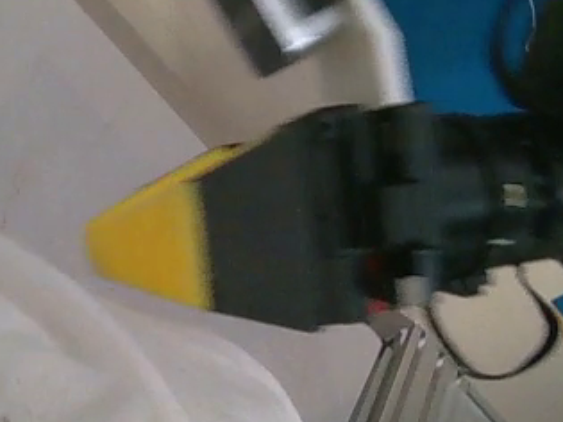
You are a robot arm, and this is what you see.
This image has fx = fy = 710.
Tell me how far into the scene pixel (313, 74) sits, measured from the camera.
1. 39.3cm
2. 67.6cm
-> 2
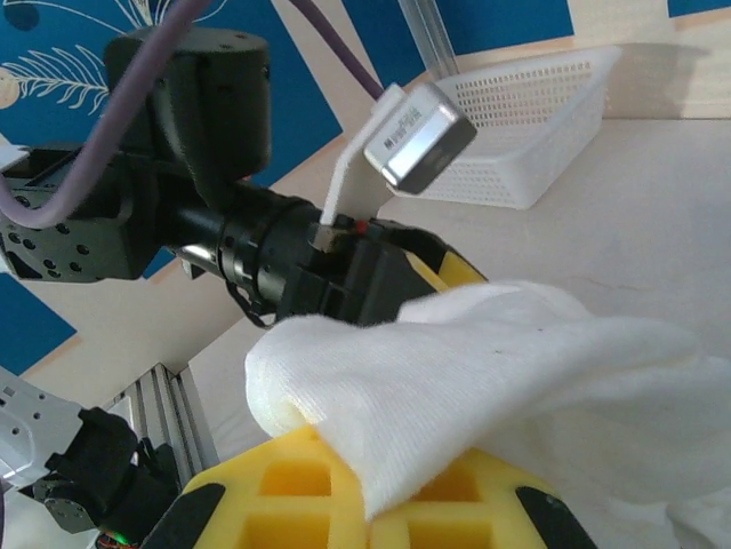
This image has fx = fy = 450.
Tell me how far into the scene pixel (655, 187) sits, measured from the camera.
1. 49.6cm
2. 77.3cm
-> 1
